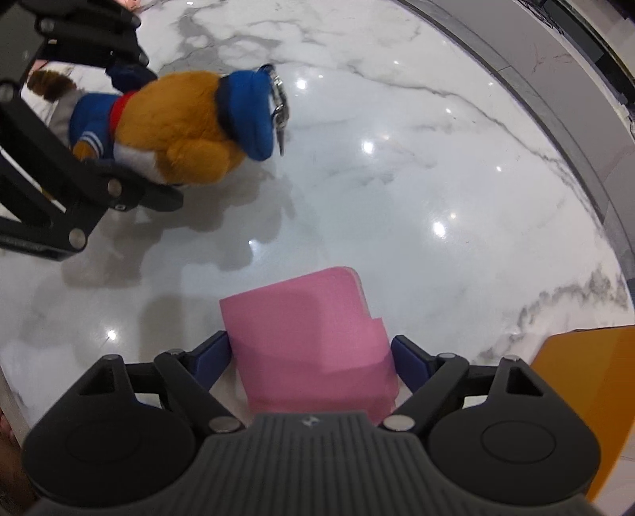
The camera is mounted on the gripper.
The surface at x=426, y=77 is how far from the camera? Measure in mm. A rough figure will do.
210 millimeters
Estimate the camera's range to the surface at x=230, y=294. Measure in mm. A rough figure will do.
161 millimeters
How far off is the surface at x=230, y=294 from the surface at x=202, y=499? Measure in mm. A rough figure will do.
134 millimeters
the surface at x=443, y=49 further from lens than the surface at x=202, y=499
Yes
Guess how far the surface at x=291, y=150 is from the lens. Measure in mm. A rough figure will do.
183 millimeters
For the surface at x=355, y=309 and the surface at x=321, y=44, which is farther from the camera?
The surface at x=321, y=44
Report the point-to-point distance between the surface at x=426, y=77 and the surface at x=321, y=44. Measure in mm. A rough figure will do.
97 millimeters
